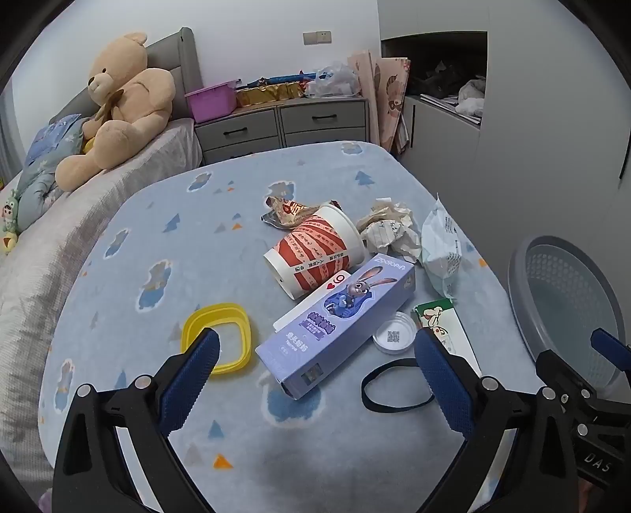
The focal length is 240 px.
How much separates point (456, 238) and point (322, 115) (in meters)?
1.163

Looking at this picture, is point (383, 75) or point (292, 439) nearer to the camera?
point (292, 439)

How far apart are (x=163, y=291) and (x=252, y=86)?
4.629ft

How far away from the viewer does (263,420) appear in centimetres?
16.6

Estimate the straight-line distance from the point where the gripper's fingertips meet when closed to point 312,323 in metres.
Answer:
0.057

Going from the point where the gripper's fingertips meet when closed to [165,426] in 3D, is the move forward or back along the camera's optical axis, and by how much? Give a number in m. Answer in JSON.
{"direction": "back", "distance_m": 0.079}

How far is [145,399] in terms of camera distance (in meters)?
0.053

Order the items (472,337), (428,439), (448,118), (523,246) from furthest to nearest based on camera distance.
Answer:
1. (448,118)
2. (523,246)
3. (472,337)
4. (428,439)

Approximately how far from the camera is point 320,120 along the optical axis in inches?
43.31

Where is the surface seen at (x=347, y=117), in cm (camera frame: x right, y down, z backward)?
(16.1, -80.3, -109.9)

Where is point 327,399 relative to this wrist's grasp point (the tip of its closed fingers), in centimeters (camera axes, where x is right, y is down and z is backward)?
(0.9, 7.0, -4.5)

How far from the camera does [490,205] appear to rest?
62.3 centimetres

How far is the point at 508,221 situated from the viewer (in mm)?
550

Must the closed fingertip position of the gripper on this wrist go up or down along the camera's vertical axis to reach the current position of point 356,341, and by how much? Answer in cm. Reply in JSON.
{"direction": "down", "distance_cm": 2.2}

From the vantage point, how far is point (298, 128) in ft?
3.676

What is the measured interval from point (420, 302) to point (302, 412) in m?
0.153

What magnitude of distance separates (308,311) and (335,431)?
0.332 ft

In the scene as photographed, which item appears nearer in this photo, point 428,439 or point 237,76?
point 428,439

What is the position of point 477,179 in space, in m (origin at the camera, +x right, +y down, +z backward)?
(0.553, -0.310, -0.658)

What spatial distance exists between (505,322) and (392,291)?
14.2 cm

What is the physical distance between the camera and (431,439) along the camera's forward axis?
14.0 cm

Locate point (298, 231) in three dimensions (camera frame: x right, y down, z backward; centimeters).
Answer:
(-1.7, -3.6, -22.4)

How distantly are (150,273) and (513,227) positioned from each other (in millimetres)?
862

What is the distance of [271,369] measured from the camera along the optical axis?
15.9cm

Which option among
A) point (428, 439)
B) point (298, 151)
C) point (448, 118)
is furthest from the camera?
point (448, 118)

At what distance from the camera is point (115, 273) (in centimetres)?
30.1

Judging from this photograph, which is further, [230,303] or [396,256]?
[396,256]
